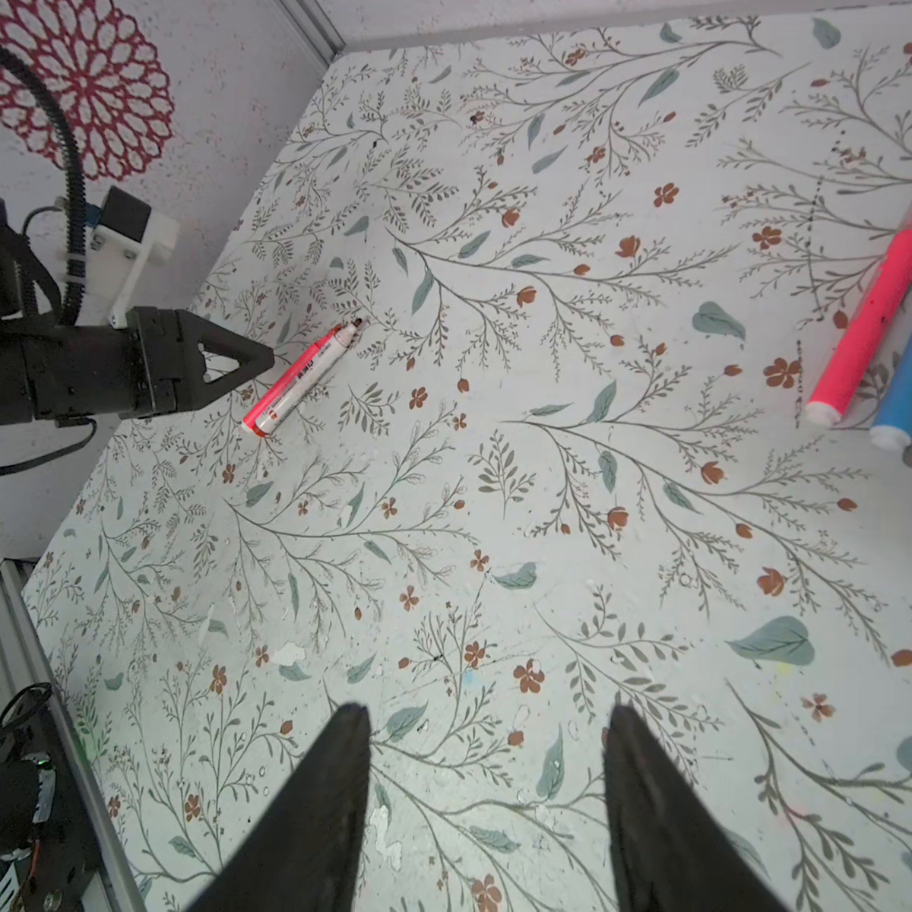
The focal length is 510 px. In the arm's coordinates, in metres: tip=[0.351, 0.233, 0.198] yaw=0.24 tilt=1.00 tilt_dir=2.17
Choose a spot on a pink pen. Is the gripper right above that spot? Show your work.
Pink pen: at (869, 316)
Going straight down, the gripper lands at: (667, 712)
Error right in the image ≈ 0.119 m
Error up in the image ≈ 0.158 m
Image right, in the arm's axes = (cos(yaw), sin(yaw)) = (cos(0.24), sin(0.24)) = (0.971, 0.238)
Image up, in the arm's axes = (-sin(yaw), cos(yaw)) = (-0.238, 0.971)
Move = error right · image right + error up · image up = 0.119 · (0.971, 0.238) + 0.158 · (-0.238, 0.971) = (0.078, 0.182) m
New position = tip + move = (0.351, 0.233) + (0.078, 0.182) = (0.429, 0.415) m
Length of the move = √(0.078² + 0.182²) = 0.198 m
Lined up (within 0.02 m)? 0.198 ≥ 0.02, so no
